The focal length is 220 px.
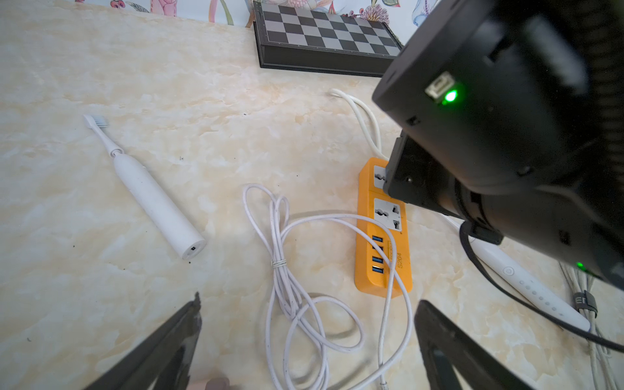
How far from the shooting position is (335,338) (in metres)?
0.207

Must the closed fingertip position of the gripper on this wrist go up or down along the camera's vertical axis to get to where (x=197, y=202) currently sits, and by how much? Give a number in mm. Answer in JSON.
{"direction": "up", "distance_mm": 38}

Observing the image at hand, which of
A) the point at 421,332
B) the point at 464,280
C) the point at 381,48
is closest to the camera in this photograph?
the point at 421,332

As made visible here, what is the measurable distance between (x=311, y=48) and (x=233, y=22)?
8.32 inches

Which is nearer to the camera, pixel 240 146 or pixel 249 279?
pixel 249 279

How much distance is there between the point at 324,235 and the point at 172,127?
0.785 feet

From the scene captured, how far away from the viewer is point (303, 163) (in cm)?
30.5

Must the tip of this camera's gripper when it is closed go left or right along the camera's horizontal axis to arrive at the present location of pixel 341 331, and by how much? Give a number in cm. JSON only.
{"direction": "right", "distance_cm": 3.1}

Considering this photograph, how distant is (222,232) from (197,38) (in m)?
0.365

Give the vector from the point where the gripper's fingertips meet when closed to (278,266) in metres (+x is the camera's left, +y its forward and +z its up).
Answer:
(0.030, 0.121, -0.021)

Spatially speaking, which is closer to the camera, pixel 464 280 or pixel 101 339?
pixel 101 339

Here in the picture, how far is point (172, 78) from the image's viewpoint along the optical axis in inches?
13.20

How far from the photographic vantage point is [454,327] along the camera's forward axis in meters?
0.077

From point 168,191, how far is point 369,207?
226mm

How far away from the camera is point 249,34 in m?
0.447

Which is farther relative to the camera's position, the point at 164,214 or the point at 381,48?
the point at 381,48

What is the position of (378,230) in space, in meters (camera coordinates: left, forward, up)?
(-0.076, 0.239, -0.041)

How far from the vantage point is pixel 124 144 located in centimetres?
26.2

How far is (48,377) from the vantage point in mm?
157

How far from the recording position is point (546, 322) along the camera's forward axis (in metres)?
0.260

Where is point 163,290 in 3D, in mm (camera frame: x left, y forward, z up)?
(132, 198, -85)

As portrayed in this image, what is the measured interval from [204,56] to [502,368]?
1.563 feet

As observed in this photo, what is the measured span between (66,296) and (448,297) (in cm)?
36.9

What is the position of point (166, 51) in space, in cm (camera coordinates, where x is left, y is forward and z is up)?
(23.8, 36.6, 21.7)

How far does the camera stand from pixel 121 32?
0.366 metres

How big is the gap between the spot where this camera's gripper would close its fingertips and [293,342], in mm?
131

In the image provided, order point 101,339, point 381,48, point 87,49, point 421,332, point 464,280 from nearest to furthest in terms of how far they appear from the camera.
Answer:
1. point 421,332
2. point 101,339
3. point 464,280
4. point 87,49
5. point 381,48
